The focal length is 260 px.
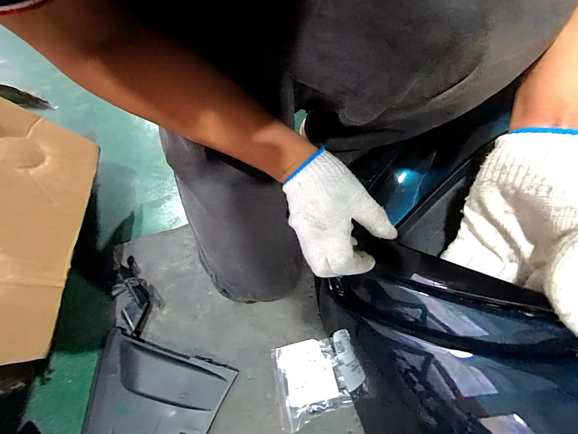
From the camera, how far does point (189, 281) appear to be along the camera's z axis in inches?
19.40

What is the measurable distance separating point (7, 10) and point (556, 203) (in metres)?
0.380

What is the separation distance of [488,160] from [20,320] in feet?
1.854

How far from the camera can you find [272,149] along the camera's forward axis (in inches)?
10.73

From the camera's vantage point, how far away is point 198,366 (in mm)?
403

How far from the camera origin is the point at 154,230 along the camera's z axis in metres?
0.571

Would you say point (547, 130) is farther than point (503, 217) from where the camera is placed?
No

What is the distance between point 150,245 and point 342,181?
454 mm

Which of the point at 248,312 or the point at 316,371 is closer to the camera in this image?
the point at 316,371

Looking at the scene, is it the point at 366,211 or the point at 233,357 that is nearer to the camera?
the point at 366,211

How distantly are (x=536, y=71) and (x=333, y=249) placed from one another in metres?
0.213

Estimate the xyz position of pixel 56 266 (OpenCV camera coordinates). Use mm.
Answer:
(-356, 75, 391)

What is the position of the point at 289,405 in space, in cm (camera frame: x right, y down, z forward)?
(0.0, 26.9, 36.7)

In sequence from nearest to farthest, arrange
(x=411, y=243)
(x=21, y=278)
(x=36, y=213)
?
(x=411, y=243)
(x=21, y=278)
(x=36, y=213)

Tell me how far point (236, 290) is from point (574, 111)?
1.294 ft

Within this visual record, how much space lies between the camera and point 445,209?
0.307 metres

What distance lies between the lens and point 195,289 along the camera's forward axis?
1.585 feet

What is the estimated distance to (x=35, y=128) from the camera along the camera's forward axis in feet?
1.553

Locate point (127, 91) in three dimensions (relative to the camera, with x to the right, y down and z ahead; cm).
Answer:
(-15.7, -12.2, 24.9)

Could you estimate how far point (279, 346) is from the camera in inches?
16.45

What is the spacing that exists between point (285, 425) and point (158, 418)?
0.179 metres

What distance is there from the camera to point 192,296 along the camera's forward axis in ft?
1.560

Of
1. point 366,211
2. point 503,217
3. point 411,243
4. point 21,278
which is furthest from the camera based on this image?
point 21,278
